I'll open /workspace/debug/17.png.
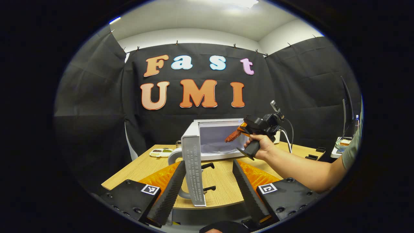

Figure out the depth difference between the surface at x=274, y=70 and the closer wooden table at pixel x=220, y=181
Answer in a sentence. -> The depth of the surface at x=274, y=70 minus the depth of the wooden table at pixel x=220, y=181 comes out to 76.0 cm.
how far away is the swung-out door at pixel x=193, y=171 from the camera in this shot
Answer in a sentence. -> The range from the camera to the swung-out door at pixel x=193, y=171 is 16.2 cm.
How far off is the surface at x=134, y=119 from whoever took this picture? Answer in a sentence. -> Looking through the camera, the surface at x=134, y=119 is about 90.2 cm away.
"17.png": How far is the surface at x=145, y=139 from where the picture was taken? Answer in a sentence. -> Seen from the camera, the surface at x=145, y=139 lies at a depth of 96.3 cm.
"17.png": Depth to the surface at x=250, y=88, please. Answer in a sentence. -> The surface at x=250, y=88 sits 110.3 cm from the camera.
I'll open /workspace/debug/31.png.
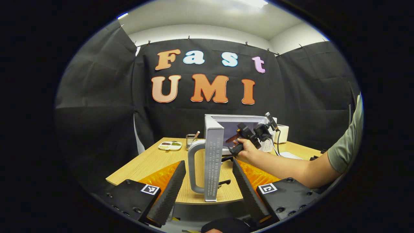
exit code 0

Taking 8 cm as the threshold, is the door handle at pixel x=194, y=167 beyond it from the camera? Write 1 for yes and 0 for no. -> 1
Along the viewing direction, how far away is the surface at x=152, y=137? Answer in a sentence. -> The camera's distance to the surface at x=152, y=137 comes out to 101.2 cm.
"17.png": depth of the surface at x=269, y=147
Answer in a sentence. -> The depth at the surface at x=269, y=147 is 27.7 cm.
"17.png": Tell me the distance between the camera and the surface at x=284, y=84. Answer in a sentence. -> Along the camera's viewing axis, the surface at x=284, y=84 is 101.0 cm out.
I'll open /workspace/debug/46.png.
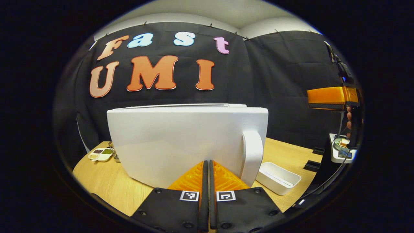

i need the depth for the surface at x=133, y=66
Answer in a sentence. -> The surface at x=133, y=66 has a depth from the camera of 52.5 cm.
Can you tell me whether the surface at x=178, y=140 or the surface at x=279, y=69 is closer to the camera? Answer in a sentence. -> For the surface at x=178, y=140 versus the surface at x=279, y=69, closer to the camera is the surface at x=178, y=140.
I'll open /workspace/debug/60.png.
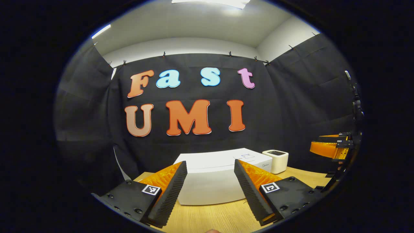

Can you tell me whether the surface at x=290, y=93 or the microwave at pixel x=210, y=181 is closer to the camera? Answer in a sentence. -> In the comparison between the surface at x=290, y=93 and the microwave at pixel x=210, y=181, the closer to the camera is the microwave at pixel x=210, y=181.
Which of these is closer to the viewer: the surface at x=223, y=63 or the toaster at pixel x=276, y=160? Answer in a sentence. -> In the comparison between the surface at x=223, y=63 and the toaster at pixel x=276, y=160, the closer to the camera is the toaster at pixel x=276, y=160.
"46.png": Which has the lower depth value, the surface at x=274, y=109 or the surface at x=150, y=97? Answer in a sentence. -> Of the surface at x=150, y=97 and the surface at x=274, y=109, the one nearer the lens is the surface at x=150, y=97.
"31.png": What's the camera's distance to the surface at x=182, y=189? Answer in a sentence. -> The camera sees the surface at x=182, y=189 at a depth of 25.1 cm.
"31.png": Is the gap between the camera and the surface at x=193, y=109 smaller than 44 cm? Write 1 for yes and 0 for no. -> 0
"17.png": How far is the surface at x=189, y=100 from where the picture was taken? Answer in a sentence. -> The depth of the surface at x=189, y=100 is 96.6 cm.
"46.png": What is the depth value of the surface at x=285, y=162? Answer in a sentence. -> The surface at x=285, y=162 appears at a camera distance of 30.4 cm.
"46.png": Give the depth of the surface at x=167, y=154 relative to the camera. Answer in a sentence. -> The camera is separated from the surface at x=167, y=154 by 13.9 cm.
